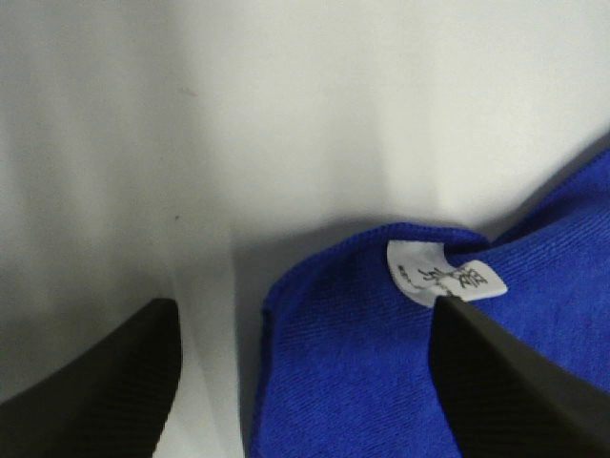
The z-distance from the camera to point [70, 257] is 11.2 centimetres.
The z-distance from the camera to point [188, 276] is 12.5 centimetres.
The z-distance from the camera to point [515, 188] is 17.3 centimetres.
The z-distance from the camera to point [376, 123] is 14.2 centimetres.
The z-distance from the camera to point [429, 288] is 13.8 centimetres.
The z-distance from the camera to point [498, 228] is 17.3 centimetres.
